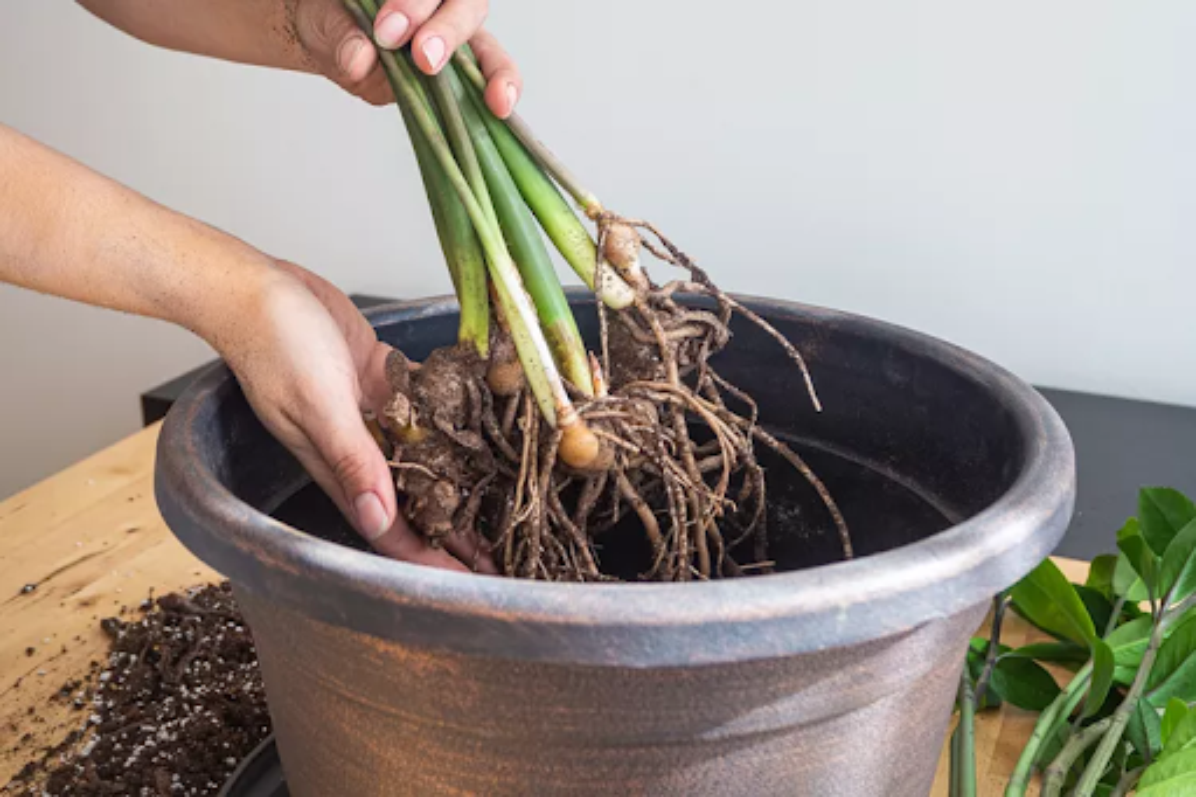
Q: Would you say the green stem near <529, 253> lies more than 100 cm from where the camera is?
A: no
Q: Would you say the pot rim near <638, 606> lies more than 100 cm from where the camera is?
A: no
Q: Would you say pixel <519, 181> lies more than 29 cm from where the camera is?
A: yes
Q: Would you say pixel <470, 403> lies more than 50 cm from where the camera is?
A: yes
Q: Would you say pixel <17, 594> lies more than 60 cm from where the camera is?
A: yes
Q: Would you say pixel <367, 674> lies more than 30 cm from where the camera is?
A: yes
